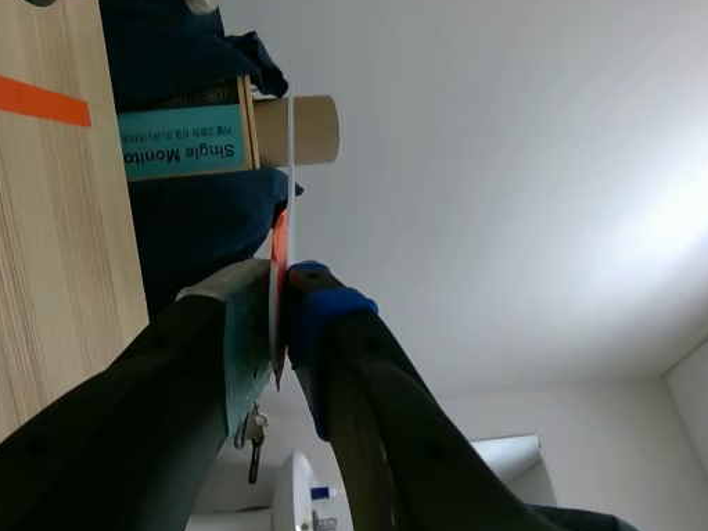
Operator: distance the spot at pixel column 114, row 327 and the spot at pixel column 646, row 323
In centimetres, please. Just the number.
Robot: 208.0
Operator: Using depth, how far is the spot at pixel column 42, row 192 from the spot at pixel column 593, row 90? In centimetres, please. Just the number.
Robot: 109.9
Operator: Compute the depth of the spot at pixel column 42, row 192 in camera coordinates. In centimetres, please. Just the number.
Robot: 33.4
Operator: Is the spot at pixel column 424, row 218 less than 210 centimetres from the camera? Answer yes or no.
Robot: yes
Operator: depth of the spot at pixel column 263, row 39
In centimetres, please. Just the number.
Robot: 96.5
Operator: Can you tell me whether the spot at pixel column 114, row 327 or the spot at pixel column 646, row 323 is closer to the camera?
Robot: spot at pixel column 114, row 327
